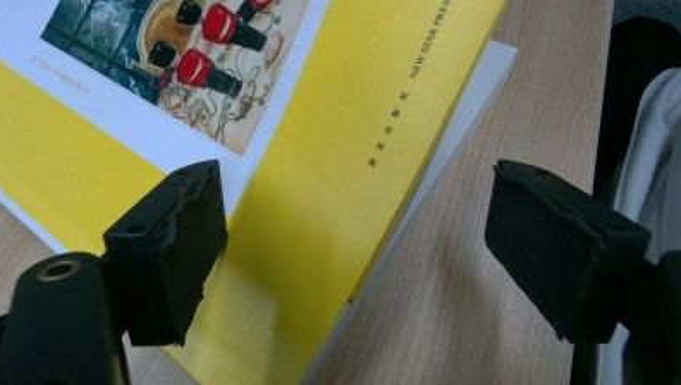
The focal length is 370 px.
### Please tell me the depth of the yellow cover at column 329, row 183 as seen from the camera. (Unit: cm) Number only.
8.9

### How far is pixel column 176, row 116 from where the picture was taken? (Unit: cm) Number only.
10.9

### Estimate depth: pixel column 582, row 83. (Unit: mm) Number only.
142

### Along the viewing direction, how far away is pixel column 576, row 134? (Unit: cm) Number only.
13.2

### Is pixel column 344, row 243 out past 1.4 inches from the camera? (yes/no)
Yes

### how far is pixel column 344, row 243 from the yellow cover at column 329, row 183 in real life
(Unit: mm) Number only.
15

